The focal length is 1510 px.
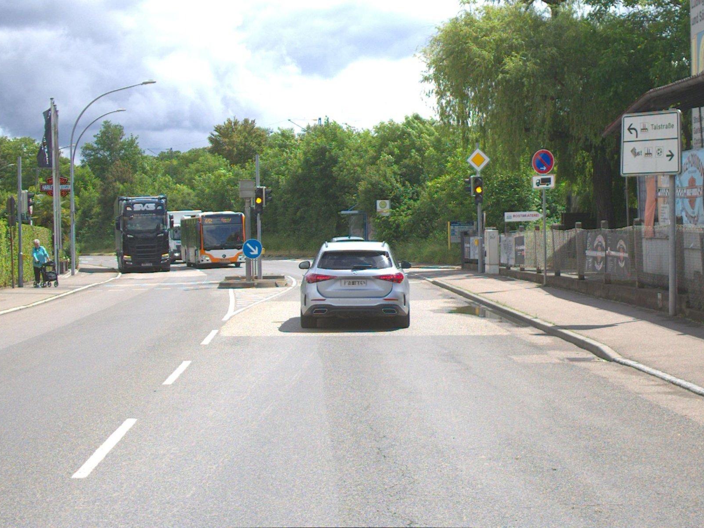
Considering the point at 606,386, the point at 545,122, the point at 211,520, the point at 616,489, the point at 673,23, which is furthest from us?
the point at 545,122

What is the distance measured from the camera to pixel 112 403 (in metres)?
14.0

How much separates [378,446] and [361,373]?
6.26 m

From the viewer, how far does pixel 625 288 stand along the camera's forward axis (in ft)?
96.7

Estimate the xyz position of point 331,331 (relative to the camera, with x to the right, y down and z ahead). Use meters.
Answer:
(-0.33, 1.09, 24.57)

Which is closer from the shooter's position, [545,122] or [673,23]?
[673,23]

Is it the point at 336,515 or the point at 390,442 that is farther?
the point at 390,442

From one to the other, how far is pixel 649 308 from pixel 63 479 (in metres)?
18.7

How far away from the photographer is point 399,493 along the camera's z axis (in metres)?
9.14

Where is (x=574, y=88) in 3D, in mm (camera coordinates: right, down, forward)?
(7866, -6170, 53285)

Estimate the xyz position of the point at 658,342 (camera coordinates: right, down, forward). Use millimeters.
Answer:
(4127, 1049, 20308)

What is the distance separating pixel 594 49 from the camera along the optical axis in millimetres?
52722

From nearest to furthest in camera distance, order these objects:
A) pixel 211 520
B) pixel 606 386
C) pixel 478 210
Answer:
1. pixel 211 520
2. pixel 606 386
3. pixel 478 210

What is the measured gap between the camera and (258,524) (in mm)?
8043

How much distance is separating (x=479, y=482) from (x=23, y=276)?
39562 mm

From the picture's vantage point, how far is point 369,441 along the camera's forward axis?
11529mm

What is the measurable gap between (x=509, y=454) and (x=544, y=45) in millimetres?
43153

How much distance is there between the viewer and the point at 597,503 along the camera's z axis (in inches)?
348

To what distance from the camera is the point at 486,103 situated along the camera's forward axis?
2127 inches

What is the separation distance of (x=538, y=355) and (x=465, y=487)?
10678 millimetres

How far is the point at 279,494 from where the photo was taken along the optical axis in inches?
355

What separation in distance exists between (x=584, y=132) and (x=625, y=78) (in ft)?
7.61

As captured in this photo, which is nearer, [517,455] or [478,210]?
[517,455]
